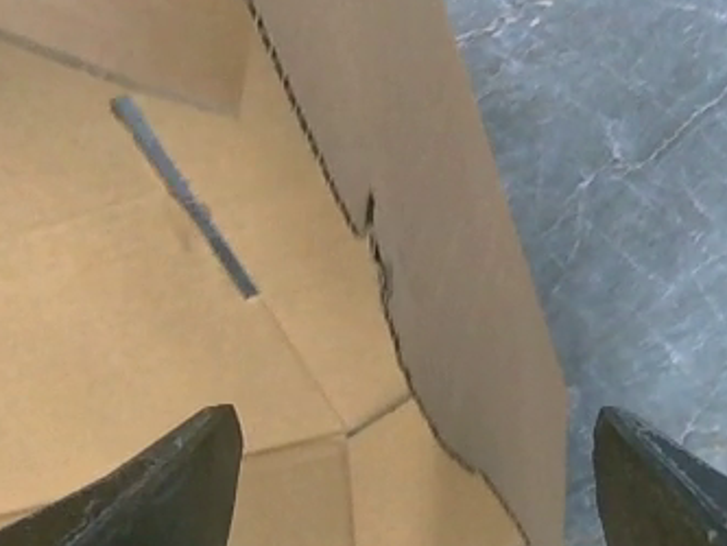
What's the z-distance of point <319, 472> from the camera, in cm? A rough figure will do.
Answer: 24 cm
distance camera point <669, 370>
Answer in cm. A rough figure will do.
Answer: 23 cm
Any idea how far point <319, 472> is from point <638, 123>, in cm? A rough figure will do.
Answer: 14 cm
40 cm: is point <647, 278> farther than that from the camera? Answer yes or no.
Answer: No
